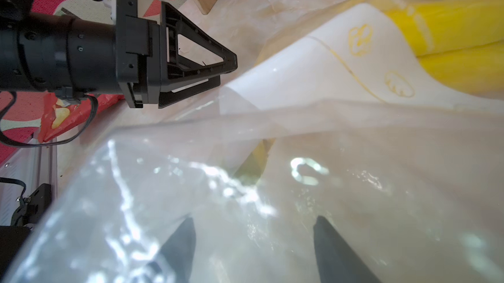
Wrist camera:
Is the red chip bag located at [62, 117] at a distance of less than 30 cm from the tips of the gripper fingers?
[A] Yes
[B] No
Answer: B
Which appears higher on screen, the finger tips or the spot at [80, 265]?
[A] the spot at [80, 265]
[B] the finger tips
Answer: B
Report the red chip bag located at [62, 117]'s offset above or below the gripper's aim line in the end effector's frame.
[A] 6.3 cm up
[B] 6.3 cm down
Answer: B
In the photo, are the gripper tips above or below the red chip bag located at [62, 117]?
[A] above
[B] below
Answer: B
